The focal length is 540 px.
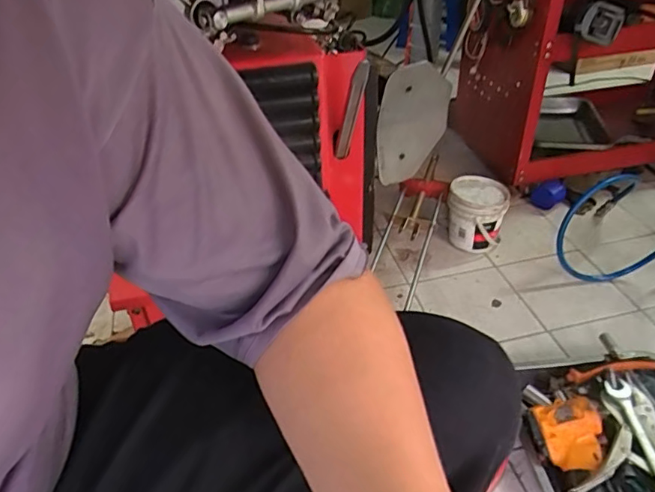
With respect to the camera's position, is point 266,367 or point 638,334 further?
point 638,334

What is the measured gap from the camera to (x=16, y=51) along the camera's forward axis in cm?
17.5

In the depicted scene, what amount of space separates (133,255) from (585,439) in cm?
71.0

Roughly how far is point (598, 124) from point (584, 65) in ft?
1.837

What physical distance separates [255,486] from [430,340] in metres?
0.145

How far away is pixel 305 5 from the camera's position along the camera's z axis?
0.683 meters

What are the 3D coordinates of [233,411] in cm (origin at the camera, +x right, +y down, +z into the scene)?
(-5.5, 9.7, 31.5)

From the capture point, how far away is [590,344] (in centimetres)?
98.6

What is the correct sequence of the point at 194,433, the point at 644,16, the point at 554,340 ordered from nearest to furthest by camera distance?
the point at 194,433 → the point at 554,340 → the point at 644,16

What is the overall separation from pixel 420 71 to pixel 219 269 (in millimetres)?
789

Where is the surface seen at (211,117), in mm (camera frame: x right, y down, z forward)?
(-55, -61, 255)

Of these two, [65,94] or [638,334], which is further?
[638,334]

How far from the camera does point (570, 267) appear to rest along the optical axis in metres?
1.122

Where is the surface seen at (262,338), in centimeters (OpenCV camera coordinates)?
(-3.5, 5.1, 29.5)

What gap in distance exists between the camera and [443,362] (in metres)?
0.354

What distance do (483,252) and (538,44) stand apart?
1.459ft

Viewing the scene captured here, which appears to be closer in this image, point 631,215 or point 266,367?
point 266,367

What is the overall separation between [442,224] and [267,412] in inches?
39.72

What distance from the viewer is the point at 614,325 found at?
1.013 meters

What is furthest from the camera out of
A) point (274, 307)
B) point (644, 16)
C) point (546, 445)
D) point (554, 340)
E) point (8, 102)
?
point (644, 16)

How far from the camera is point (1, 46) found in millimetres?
173

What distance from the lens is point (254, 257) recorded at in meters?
0.275

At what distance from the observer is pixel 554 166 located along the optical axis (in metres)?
1.340
